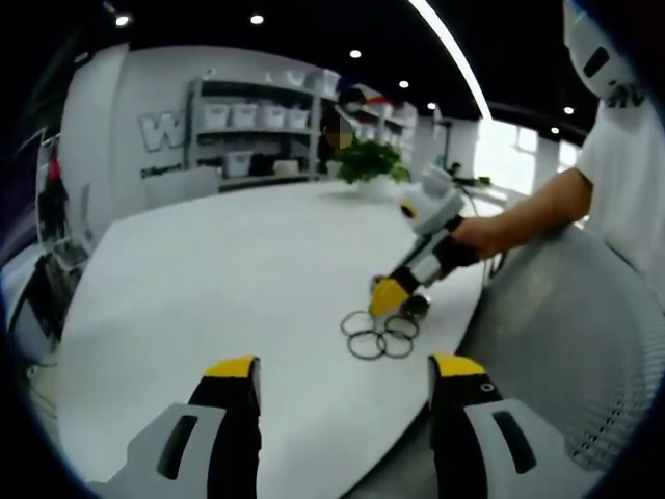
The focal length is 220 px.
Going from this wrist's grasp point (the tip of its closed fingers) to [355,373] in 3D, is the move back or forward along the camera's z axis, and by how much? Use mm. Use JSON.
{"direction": "forward", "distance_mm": 86}

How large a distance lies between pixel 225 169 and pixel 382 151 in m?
1.931

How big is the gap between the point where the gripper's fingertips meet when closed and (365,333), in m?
0.146

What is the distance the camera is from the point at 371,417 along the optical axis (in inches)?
6.17

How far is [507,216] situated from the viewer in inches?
9.08

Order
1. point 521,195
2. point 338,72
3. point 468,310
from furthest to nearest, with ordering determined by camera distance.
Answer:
point 521,195 → point 338,72 → point 468,310

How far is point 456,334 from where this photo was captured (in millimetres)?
252

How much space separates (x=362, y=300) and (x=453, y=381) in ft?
0.771

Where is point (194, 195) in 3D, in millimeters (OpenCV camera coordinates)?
(-834, -348, 1049)

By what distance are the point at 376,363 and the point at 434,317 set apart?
0.395ft

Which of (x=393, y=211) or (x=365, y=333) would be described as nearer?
(x=365, y=333)

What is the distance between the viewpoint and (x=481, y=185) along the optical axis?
11.215 feet

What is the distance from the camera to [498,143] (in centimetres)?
348.6

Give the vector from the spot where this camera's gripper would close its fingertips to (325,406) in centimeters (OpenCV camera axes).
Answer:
(-1.6, 7.6, 4.9)

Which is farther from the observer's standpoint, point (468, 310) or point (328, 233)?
point (328, 233)

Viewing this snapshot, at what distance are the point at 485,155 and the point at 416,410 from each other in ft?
17.636

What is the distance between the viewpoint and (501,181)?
3.682m

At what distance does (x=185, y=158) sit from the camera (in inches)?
74.03

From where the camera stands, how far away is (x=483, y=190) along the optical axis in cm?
325.9

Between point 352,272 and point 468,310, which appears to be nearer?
point 468,310

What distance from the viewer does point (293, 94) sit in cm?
207.1

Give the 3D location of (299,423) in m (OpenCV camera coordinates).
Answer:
(-0.034, 0.142, 0.147)

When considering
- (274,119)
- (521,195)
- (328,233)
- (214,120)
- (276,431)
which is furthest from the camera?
(521,195)

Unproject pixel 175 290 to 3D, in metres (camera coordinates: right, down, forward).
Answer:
(-0.269, 0.056, 0.288)

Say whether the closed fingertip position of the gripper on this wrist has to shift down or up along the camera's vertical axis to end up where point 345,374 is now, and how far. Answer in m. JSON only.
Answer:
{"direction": "down", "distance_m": 0.060}

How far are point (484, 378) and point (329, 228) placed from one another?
1.768ft

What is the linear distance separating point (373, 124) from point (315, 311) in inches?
153.75
